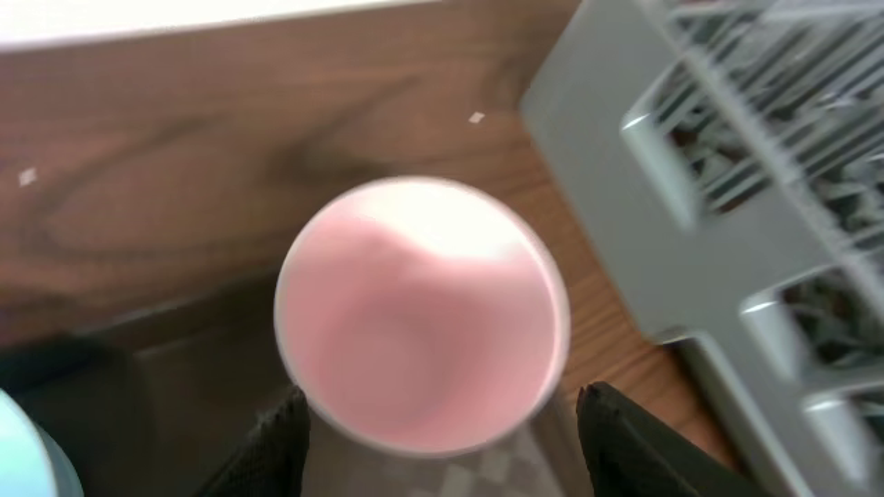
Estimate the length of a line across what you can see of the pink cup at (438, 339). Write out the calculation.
Actual span ≈ 7.5 cm
Endpoints: (335, 200), (507, 432)
Span in the image = √((507 - 335)² + (432 - 200)²) = 289 px
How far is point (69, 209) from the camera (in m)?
0.190
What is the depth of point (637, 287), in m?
0.226
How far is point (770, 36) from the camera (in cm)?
30.1
